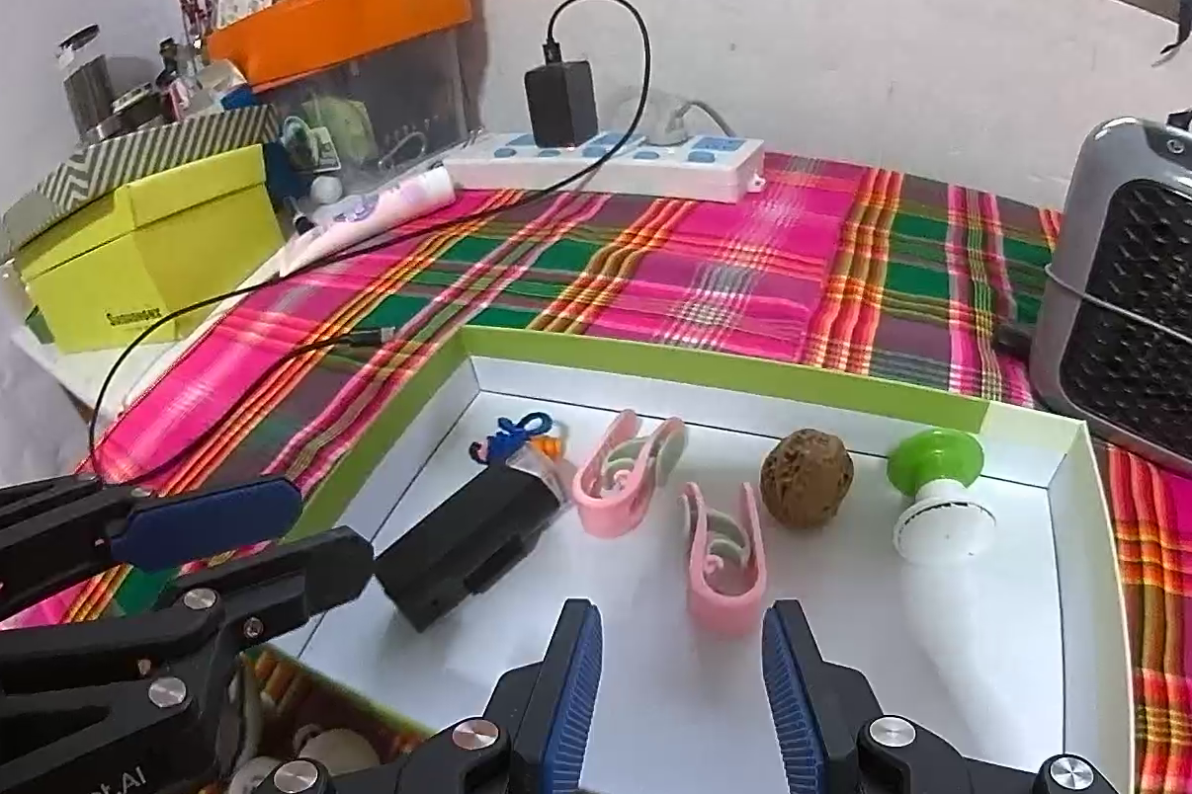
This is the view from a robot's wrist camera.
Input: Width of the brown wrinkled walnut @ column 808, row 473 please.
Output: 0.027 m
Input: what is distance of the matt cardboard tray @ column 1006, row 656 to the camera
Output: 0.158 m
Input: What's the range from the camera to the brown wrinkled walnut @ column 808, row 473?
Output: 0.177 m
